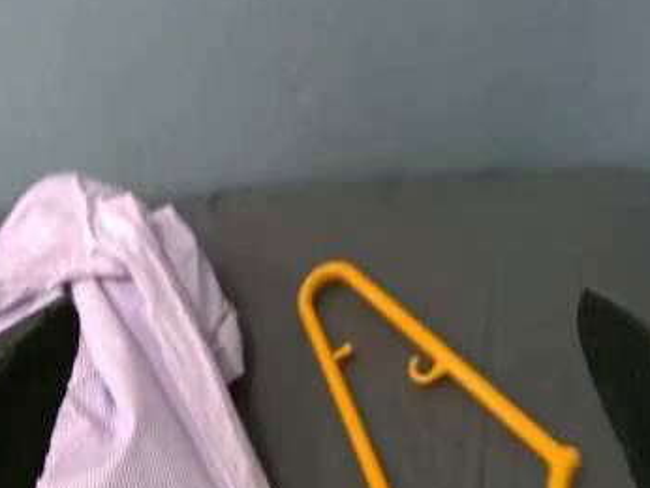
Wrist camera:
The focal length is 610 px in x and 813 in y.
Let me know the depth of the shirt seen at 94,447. about 361 mm
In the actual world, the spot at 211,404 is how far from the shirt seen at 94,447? about 75 mm
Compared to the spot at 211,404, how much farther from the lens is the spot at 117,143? about 298 mm
